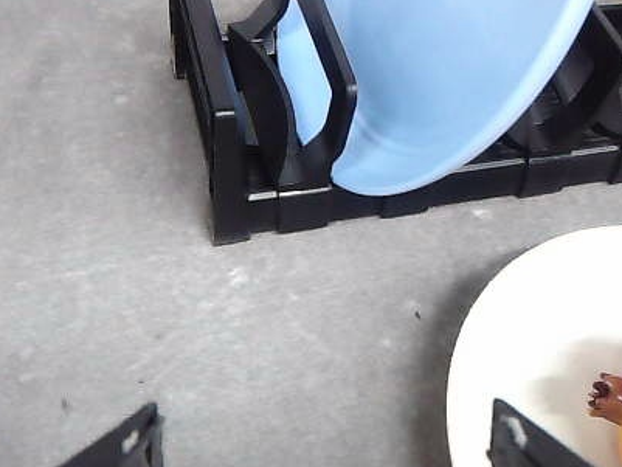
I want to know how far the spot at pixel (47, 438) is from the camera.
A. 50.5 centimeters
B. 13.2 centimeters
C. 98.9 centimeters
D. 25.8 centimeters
D.
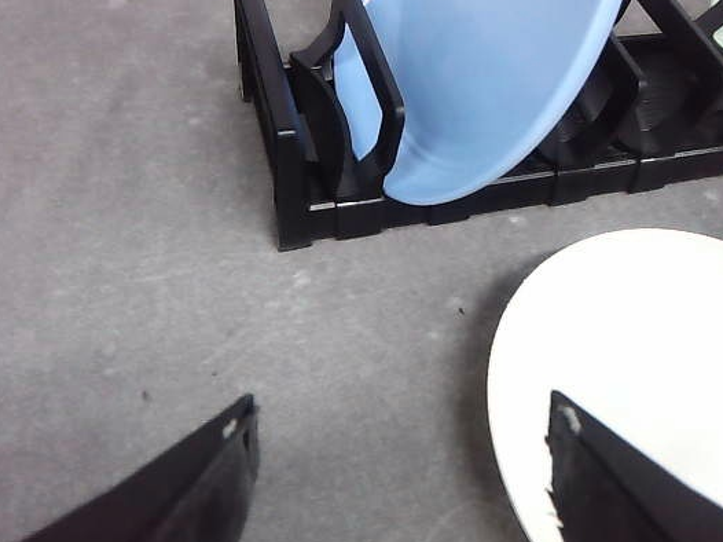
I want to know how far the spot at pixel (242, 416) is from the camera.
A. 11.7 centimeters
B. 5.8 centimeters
A.
